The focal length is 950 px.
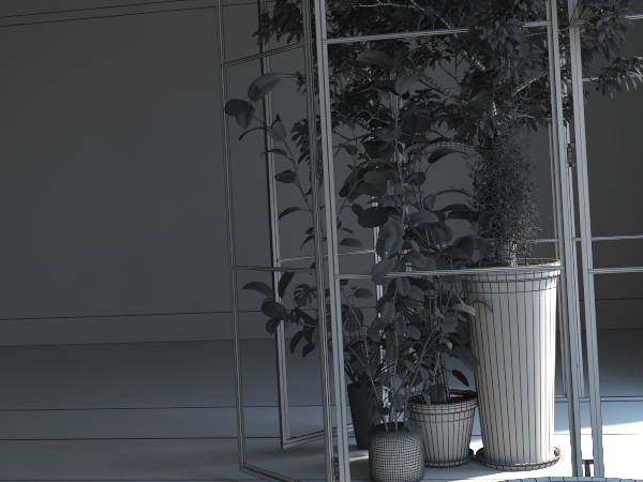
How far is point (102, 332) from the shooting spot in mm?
11204

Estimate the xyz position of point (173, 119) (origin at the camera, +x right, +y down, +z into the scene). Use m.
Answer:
(-1.69, -1.39, 10.88)

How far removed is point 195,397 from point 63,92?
5017mm

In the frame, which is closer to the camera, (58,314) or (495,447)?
(495,447)

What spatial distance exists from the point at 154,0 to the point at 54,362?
4164 millimetres

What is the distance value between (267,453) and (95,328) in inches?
231

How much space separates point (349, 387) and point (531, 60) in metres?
2.39

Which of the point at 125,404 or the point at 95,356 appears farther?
the point at 95,356

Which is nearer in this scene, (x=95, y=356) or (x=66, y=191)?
(x=95, y=356)

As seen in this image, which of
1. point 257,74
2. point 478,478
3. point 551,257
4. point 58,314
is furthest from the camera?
point 58,314

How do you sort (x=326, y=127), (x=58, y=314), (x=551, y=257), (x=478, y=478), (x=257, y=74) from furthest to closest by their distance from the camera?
(x=58, y=314), (x=257, y=74), (x=551, y=257), (x=478, y=478), (x=326, y=127)

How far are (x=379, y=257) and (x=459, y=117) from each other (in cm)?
168

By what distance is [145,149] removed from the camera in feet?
36.0

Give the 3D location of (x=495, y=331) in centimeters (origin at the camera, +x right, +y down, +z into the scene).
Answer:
(93, 49, 509)

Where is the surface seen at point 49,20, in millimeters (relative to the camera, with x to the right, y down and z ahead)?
(-3167, -2575, 11168)

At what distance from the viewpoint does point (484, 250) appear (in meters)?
5.12

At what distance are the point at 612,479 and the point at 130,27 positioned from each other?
8.72 meters

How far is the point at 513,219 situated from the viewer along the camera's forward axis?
5.21m

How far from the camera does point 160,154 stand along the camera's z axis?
10.9 m

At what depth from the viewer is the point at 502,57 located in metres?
4.40

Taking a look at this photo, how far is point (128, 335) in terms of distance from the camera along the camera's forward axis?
1114 cm

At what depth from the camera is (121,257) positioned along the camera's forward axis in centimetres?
1111

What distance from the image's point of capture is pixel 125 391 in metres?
8.12
